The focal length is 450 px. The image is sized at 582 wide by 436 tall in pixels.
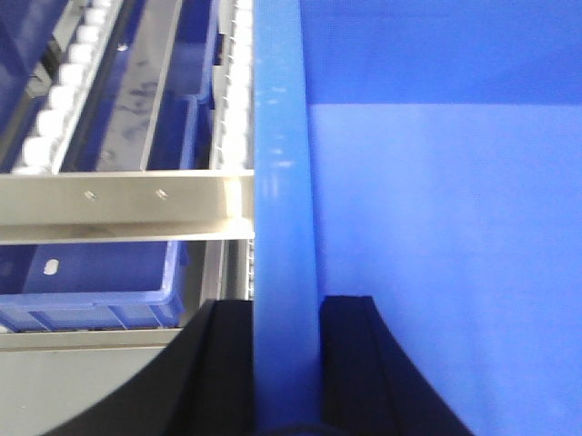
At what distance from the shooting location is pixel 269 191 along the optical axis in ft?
0.383

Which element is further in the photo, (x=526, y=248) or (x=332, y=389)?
(x=526, y=248)

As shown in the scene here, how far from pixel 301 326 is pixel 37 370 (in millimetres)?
1135

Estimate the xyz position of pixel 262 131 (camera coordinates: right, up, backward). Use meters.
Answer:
(-0.005, 0.018, -0.127)

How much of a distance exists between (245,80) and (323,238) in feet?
0.778

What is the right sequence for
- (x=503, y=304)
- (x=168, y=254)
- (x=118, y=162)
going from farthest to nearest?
(x=168, y=254), (x=118, y=162), (x=503, y=304)

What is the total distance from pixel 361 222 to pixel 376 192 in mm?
25

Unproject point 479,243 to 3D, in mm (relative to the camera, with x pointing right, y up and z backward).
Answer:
(129, -31, -295)

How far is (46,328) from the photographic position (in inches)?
31.50

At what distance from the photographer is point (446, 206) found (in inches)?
12.04

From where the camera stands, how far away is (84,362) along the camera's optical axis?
39.88 inches

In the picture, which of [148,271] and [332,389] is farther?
[148,271]

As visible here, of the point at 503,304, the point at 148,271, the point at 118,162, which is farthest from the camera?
the point at 148,271

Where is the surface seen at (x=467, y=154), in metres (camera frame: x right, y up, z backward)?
(0.132, 0.030, -0.320)

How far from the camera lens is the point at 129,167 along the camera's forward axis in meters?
0.458

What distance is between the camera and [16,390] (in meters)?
1.009

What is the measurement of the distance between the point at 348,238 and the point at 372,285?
0.110ft

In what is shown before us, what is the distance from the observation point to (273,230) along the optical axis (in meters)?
0.112

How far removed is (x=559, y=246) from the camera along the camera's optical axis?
0.971 ft

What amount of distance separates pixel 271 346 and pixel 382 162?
0.793ft

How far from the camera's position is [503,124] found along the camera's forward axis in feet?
1.081

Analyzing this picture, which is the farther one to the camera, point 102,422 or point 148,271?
point 148,271

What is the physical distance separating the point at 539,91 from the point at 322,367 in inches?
12.15
